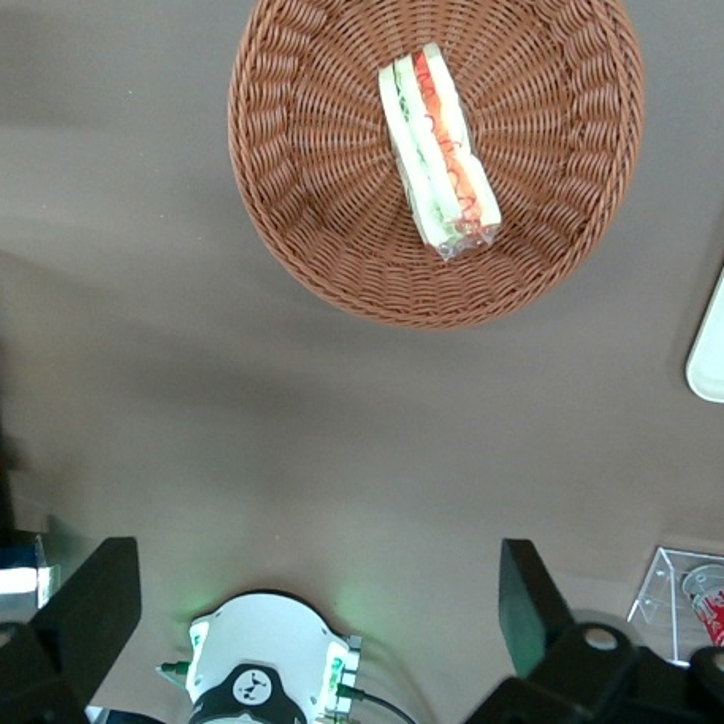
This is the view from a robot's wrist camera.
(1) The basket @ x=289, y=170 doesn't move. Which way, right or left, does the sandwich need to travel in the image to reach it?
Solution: Left
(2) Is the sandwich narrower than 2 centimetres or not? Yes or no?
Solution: No
